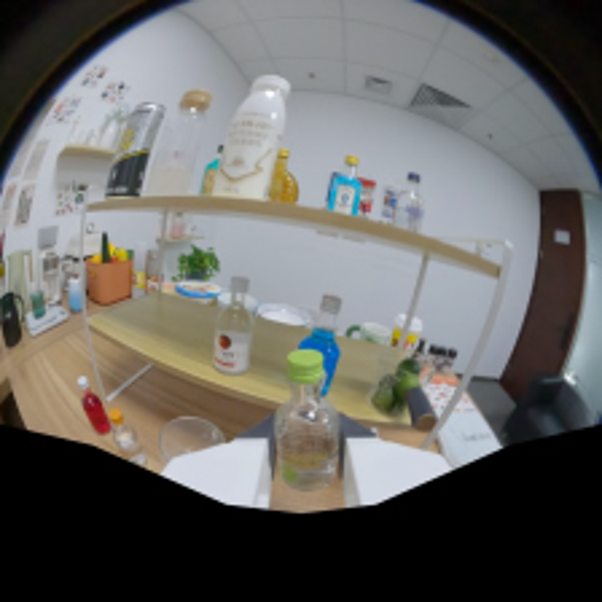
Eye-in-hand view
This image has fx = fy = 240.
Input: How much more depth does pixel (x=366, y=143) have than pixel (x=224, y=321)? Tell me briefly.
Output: 145.0cm, approximately.
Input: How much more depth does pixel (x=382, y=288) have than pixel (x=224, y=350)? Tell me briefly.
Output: 176.6cm, approximately.
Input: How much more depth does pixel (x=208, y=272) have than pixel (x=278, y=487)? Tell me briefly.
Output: 119.8cm, approximately.
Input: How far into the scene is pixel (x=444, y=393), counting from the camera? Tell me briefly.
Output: I'd estimate 52.0cm.
